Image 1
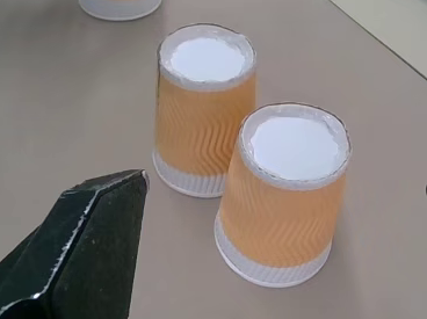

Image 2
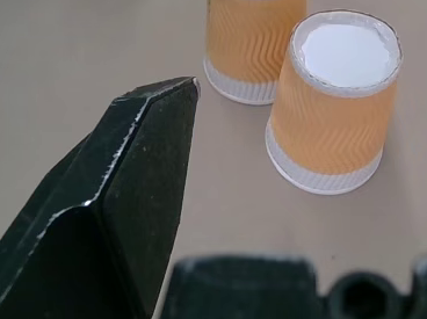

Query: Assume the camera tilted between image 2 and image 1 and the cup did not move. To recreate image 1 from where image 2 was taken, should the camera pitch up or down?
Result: up
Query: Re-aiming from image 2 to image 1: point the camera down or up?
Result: up
